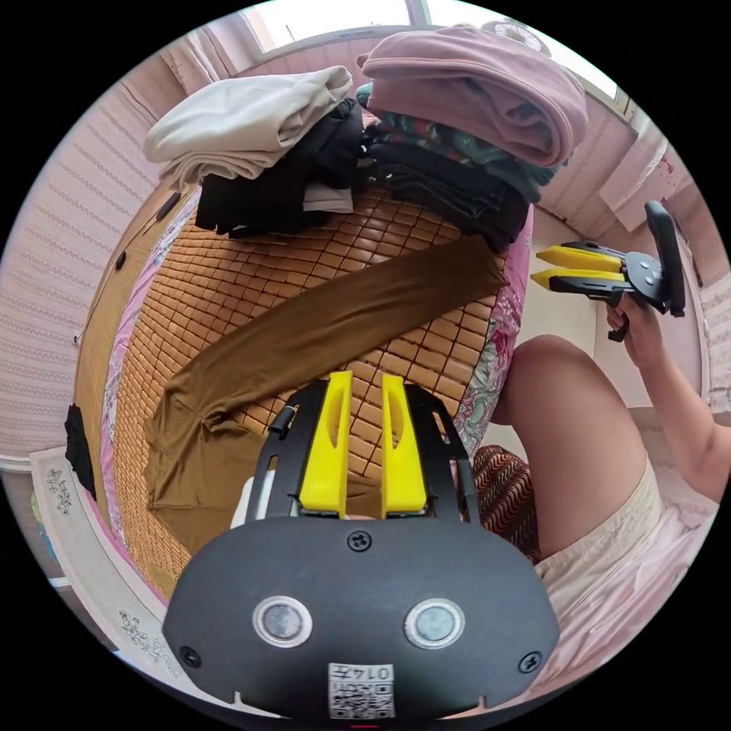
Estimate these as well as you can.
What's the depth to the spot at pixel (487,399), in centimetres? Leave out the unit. 30.9
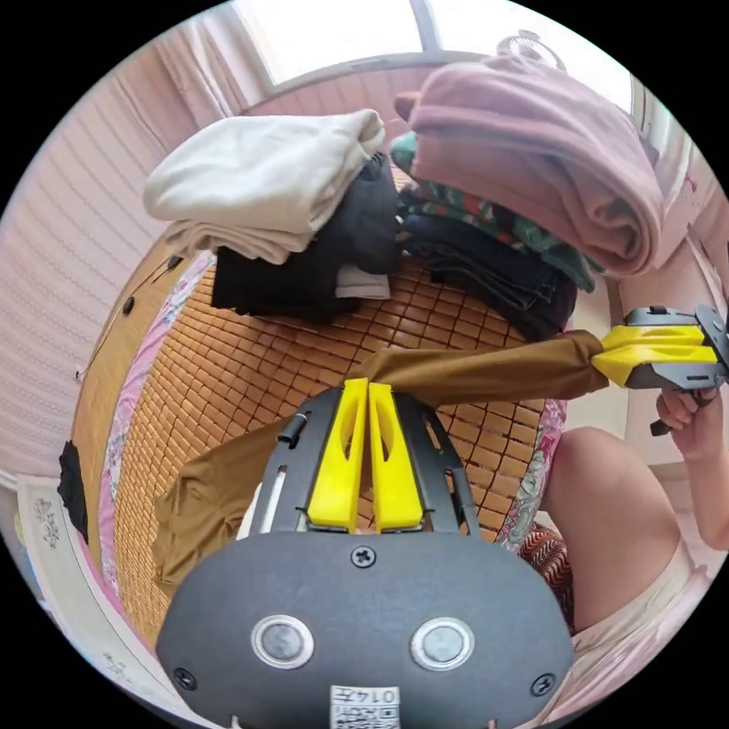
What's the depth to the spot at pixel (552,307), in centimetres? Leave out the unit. 26.7
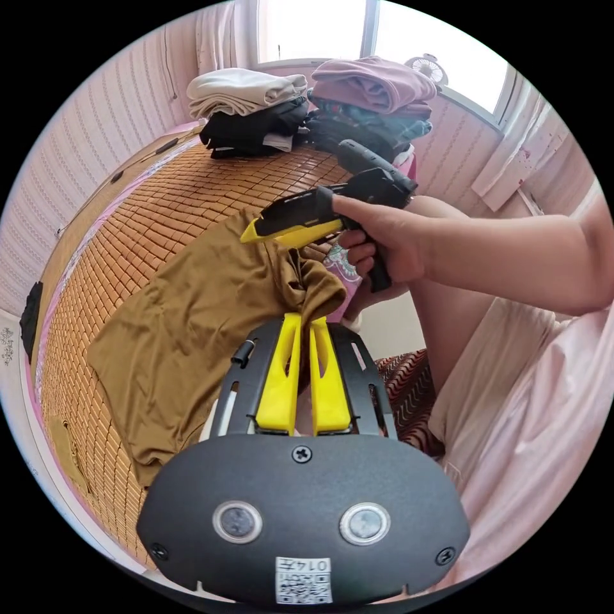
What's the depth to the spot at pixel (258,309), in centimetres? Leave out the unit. 26.5
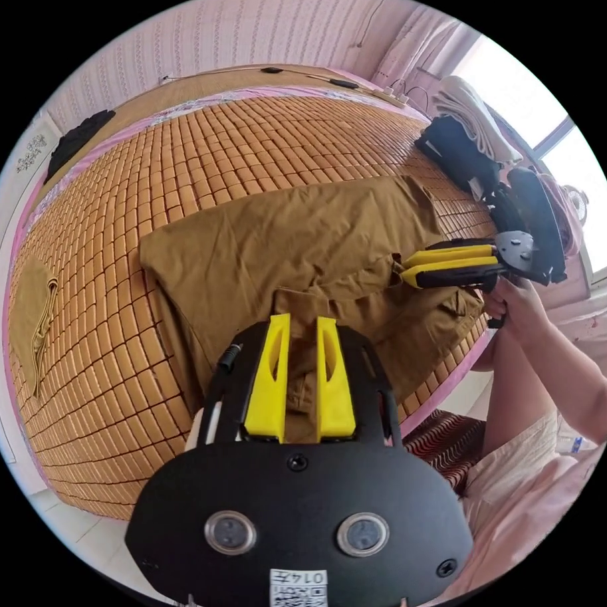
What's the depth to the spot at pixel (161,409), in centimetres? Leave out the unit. 16.4
